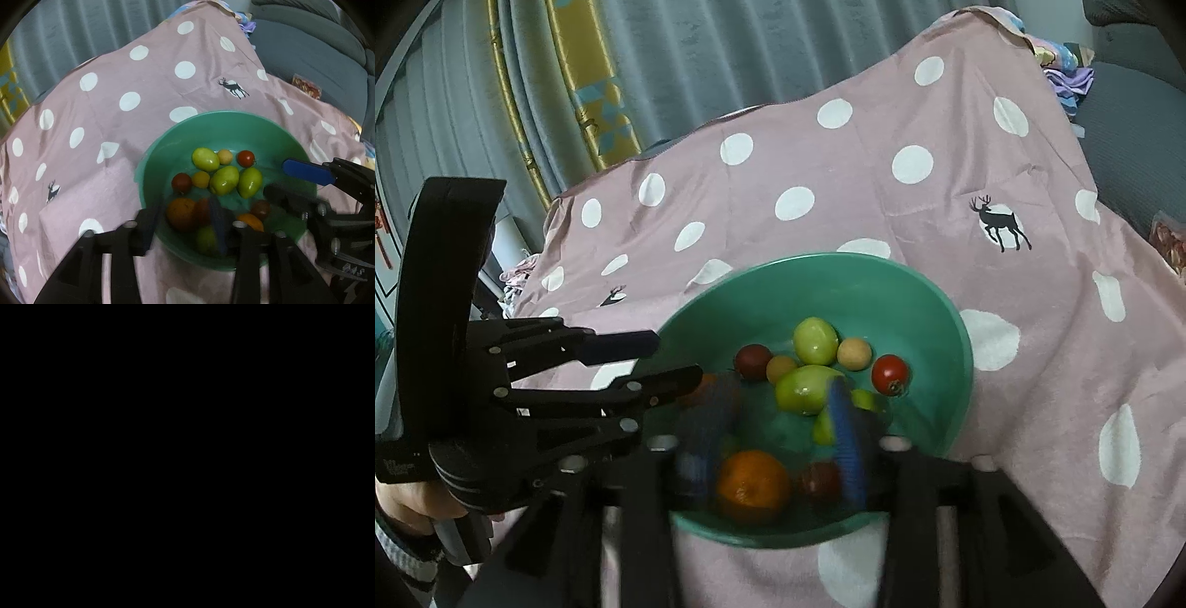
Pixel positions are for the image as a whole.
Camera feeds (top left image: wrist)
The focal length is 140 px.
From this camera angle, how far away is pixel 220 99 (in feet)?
1.22

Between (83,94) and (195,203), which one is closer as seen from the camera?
(195,203)

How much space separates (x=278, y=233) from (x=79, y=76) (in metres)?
0.60

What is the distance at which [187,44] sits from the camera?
378 mm

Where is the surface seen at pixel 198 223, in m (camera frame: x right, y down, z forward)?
(0.014, 0.075, 0.156)

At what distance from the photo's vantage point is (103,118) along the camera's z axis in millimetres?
365

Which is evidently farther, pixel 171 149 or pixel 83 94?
pixel 83 94

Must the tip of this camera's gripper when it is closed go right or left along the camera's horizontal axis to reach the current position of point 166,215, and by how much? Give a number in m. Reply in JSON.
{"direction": "left", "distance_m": 0.024}

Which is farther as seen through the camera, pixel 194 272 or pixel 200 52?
pixel 200 52

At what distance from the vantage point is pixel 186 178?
0.21m

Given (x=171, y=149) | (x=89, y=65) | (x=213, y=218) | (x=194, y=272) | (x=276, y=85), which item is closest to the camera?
(x=213, y=218)

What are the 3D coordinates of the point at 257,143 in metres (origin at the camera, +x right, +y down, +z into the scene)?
(0.115, -0.026, 0.214)

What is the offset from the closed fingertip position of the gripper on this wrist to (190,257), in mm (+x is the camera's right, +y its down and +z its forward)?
(3, 45, -32)

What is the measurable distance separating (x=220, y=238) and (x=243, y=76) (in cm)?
49.4

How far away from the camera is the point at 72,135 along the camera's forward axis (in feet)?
1.13

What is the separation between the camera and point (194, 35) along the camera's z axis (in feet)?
1.19

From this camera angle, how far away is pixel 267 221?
157 mm

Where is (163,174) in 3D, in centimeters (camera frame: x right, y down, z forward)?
(-3.3, 2.1, 19.9)

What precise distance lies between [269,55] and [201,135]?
1.714ft

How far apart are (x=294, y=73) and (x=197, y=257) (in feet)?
1.99

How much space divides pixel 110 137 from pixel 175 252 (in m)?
0.31

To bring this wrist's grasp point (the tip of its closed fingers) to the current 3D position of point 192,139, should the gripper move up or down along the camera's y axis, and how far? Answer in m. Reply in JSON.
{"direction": "up", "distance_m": 0.066}

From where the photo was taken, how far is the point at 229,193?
19.6 cm

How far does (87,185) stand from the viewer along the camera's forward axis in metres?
0.22

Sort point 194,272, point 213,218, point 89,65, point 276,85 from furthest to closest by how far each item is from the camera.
point 276,85, point 89,65, point 194,272, point 213,218

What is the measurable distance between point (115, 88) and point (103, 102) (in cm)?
5.9

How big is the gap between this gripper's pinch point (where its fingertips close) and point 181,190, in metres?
0.07
